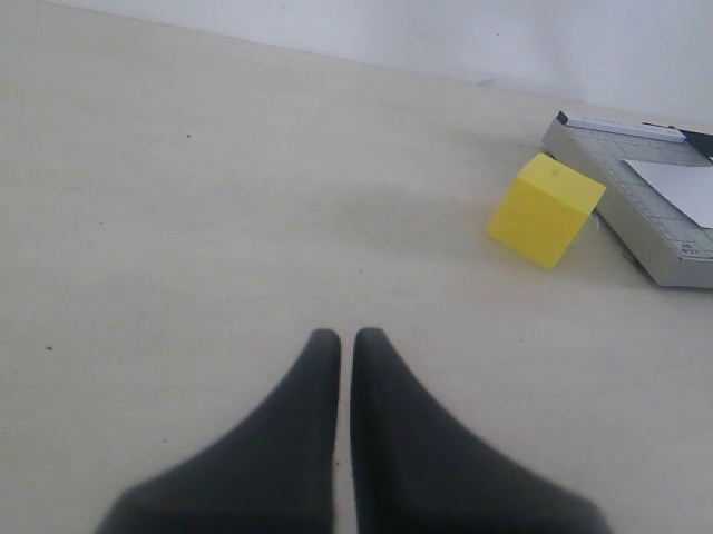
[INFO] deeper of the yellow cube seen at 550,199 and the paper seen at 684,186: paper
[INFO] width of the yellow cube seen at 550,199 in scene (cm): 6
